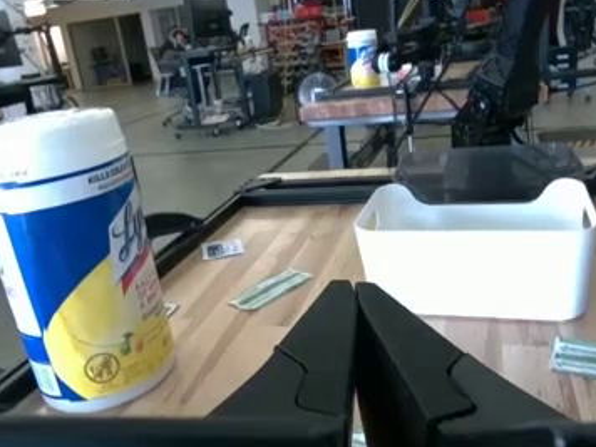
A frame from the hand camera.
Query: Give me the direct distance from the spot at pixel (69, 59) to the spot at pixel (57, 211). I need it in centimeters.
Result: It comes to 532 cm.
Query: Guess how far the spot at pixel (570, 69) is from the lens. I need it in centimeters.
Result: I'd estimate 351 cm.
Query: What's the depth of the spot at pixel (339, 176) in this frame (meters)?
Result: Close to 0.87 m.
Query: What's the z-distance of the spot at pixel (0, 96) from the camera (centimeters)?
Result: Roughly 267 cm from the viewpoint.
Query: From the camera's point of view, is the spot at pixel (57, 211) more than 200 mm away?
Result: yes
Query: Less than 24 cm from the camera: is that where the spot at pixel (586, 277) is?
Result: no
